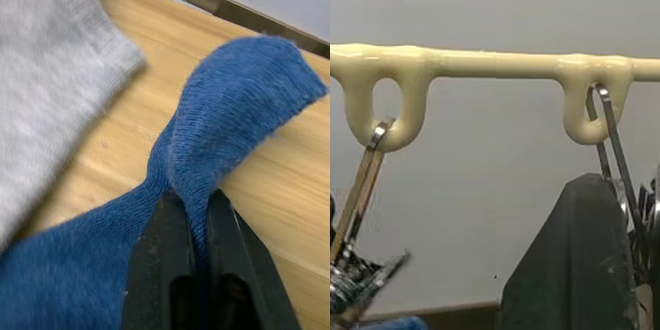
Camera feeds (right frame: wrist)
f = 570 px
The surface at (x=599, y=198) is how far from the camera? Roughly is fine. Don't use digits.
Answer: Nine centimetres.
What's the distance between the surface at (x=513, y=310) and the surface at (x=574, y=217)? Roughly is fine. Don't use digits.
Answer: Two centimetres.
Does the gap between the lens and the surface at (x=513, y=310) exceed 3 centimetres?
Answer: Yes.
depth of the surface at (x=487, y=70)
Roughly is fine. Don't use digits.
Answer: Twelve centimetres.
